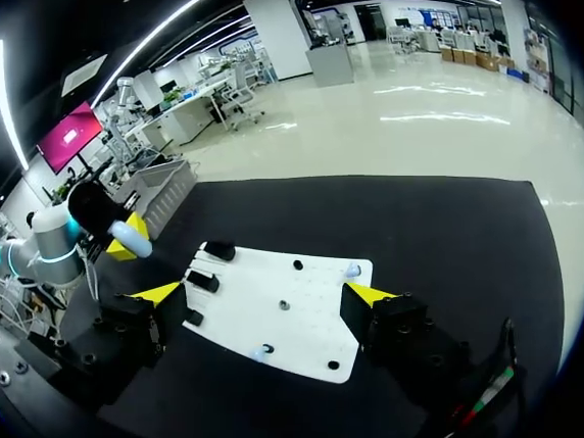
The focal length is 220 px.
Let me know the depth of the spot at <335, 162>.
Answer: 175.2 centimeters
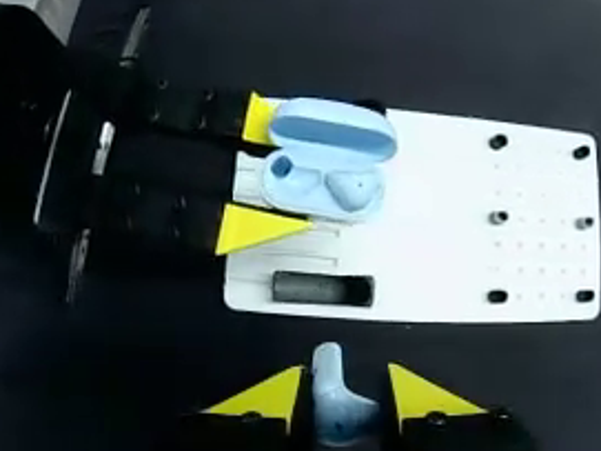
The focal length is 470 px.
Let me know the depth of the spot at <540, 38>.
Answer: 35.9 centimeters
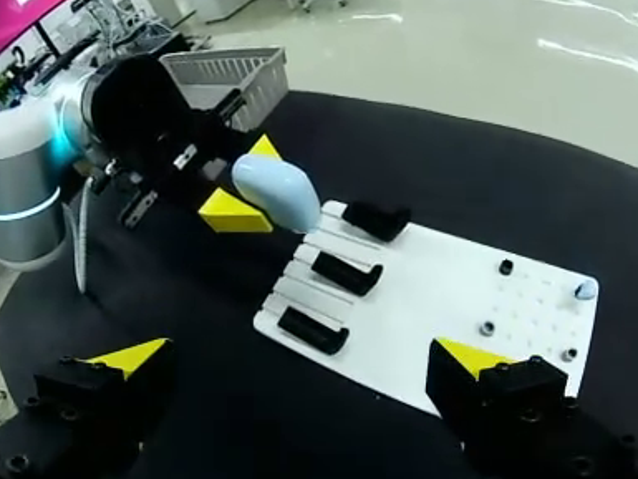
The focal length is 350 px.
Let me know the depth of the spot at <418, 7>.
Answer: 226.4 centimeters
